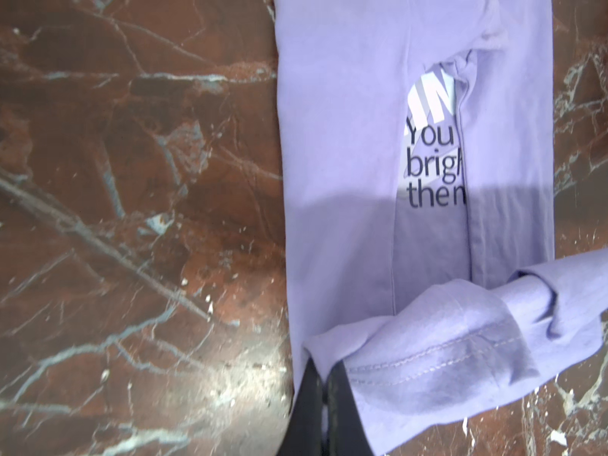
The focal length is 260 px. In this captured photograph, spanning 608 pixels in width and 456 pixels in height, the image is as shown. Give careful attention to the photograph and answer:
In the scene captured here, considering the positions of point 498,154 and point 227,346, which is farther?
point 498,154

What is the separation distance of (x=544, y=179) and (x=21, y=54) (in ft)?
1.13

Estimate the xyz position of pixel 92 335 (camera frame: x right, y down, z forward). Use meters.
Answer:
(-0.109, 0.052, 0.143)

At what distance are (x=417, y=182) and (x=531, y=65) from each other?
5.41 inches

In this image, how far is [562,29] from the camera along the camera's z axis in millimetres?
205

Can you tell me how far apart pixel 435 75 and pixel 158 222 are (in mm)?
203

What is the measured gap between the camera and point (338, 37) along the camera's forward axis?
0.487 ft

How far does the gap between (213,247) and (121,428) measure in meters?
0.10

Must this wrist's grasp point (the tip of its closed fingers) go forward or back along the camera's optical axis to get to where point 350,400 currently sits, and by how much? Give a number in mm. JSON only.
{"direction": "back", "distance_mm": 23}

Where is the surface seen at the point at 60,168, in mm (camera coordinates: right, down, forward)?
(-119, -28, 137)

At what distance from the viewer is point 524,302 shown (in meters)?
0.12

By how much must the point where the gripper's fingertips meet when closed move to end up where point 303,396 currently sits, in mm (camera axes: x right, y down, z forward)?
(-7, -5, -19)

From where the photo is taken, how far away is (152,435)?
0.15 m

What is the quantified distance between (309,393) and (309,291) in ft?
0.27

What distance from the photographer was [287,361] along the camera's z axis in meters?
0.17

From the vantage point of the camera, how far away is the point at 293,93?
0.15m

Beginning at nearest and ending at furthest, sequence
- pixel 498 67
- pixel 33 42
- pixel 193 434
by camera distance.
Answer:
pixel 33 42
pixel 193 434
pixel 498 67

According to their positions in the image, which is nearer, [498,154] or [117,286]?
[117,286]

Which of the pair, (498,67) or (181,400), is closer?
(181,400)

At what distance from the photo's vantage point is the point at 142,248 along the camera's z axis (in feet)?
0.48

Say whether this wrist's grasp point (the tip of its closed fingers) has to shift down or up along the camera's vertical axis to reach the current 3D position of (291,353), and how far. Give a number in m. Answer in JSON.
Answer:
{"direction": "down", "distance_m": 0.024}

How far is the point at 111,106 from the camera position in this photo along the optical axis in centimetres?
14.0

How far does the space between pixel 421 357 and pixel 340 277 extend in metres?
0.06

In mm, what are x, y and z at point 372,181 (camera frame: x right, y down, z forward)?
(45, -28, 162)

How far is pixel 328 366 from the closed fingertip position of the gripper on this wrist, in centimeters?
1.1

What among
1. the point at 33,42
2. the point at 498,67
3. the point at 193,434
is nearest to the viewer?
the point at 33,42

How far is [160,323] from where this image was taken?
14.9 centimetres
